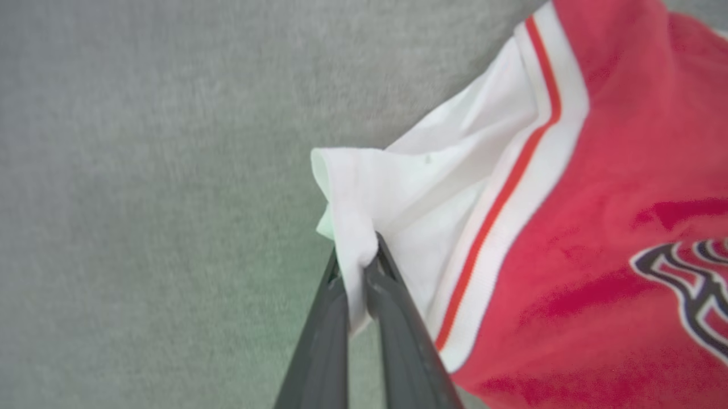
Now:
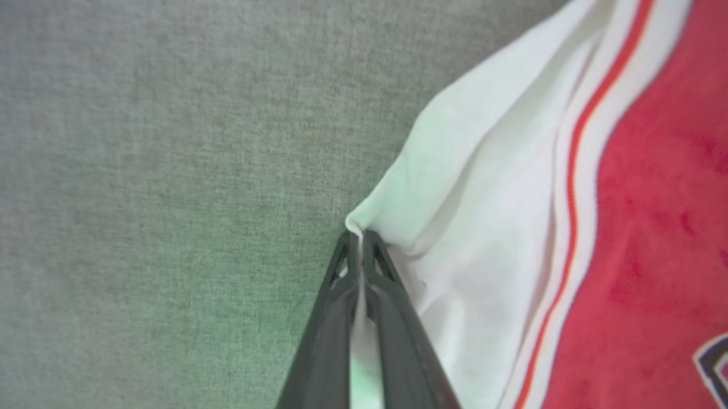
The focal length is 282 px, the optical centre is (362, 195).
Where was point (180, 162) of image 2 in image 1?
[107, 271]
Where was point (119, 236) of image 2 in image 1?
[84, 332]
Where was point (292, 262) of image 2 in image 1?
[198, 319]
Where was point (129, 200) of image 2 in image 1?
[84, 305]
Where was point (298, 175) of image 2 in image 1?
[180, 258]
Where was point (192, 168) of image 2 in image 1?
[115, 273]
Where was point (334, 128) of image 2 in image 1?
[193, 221]
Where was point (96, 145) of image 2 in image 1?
[57, 275]
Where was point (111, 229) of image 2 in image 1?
[78, 328]
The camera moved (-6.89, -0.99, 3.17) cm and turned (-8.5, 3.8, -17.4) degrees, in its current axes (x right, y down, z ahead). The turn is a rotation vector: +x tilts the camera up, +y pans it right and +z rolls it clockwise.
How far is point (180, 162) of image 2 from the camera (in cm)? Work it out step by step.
Same point in image 1: (107, 271)
Lens distortion: too large to triangulate
Depth by eye ≈ 8.1 cm
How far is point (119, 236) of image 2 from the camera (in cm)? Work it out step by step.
Same point in image 1: (84, 332)
Lens distortion: too large to triangulate
Depth by eye ≈ 8.6 cm
